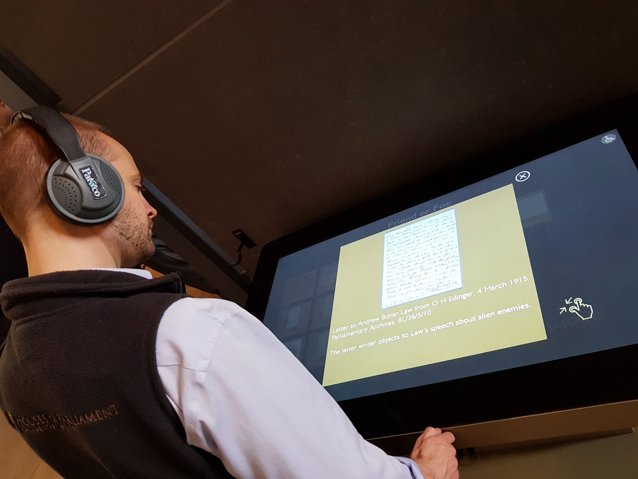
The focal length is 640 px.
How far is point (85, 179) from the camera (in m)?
0.812
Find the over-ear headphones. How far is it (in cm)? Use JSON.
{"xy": [76, 174], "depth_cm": 81.3}
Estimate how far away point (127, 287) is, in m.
0.730
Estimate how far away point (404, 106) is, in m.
1.151
